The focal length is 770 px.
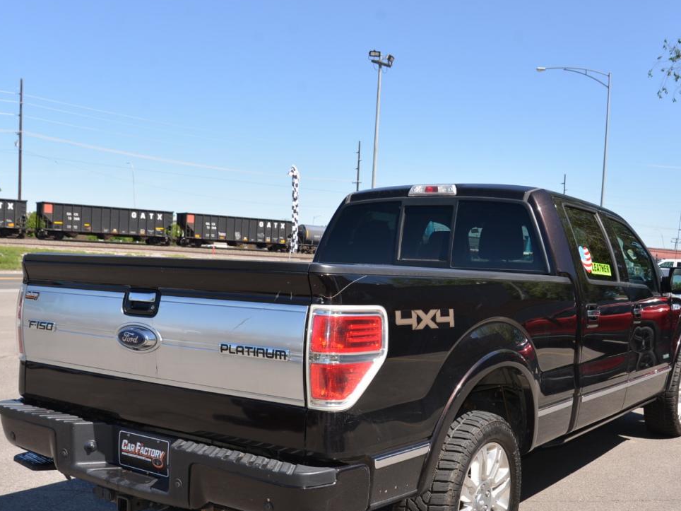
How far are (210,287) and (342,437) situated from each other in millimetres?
837

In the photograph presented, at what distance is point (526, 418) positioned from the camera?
4.15 meters

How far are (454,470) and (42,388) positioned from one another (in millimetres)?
2151

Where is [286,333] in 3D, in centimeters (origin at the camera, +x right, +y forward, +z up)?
(-20, 290, -29)

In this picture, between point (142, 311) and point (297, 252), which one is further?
point (297, 252)

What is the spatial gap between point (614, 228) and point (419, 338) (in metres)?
3.14

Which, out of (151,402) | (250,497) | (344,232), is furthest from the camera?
(344,232)

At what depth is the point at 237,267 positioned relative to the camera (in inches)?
121

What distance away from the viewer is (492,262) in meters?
4.96

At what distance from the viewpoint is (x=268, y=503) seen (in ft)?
9.42

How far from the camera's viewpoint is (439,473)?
336 cm

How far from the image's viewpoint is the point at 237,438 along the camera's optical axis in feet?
10.2

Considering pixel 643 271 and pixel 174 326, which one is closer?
pixel 174 326

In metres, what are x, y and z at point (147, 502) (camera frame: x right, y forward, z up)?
(-0.89, 3.60, -1.15)

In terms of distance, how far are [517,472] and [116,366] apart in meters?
2.04

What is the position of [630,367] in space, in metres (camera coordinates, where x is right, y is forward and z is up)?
(2.13, 5.47, -0.82)

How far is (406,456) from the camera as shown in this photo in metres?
3.14

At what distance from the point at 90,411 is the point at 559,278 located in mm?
2672

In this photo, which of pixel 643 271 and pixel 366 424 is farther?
pixel 643 271

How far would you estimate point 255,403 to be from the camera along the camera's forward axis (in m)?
3.03

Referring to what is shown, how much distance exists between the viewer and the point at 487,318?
3630 mm

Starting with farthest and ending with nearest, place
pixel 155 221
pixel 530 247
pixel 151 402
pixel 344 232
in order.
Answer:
pixel 155 221, pixel 344 232, pixel 530 247, pixel 151 402

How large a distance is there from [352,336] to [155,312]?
38.7 inches
